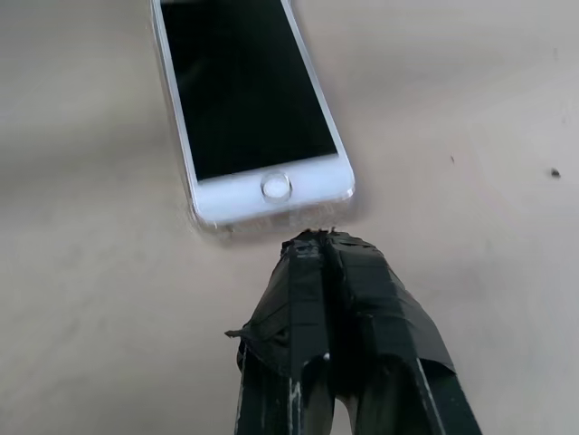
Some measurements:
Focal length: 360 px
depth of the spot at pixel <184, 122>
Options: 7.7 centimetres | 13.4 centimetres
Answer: 13.4 centimetres
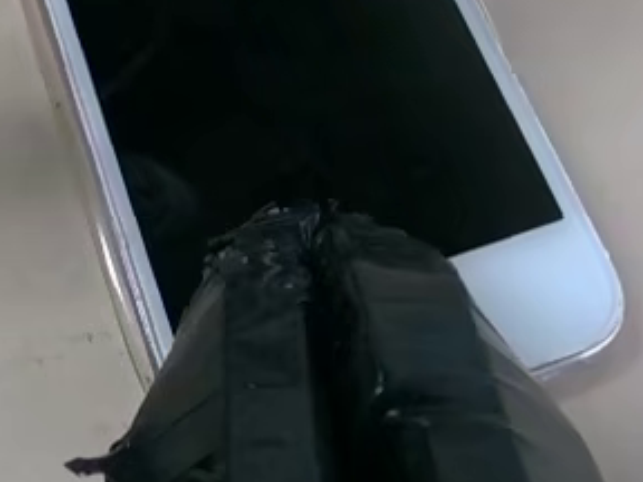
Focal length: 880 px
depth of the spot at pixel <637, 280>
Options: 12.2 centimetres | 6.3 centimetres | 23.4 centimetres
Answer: 12.2 centimetres
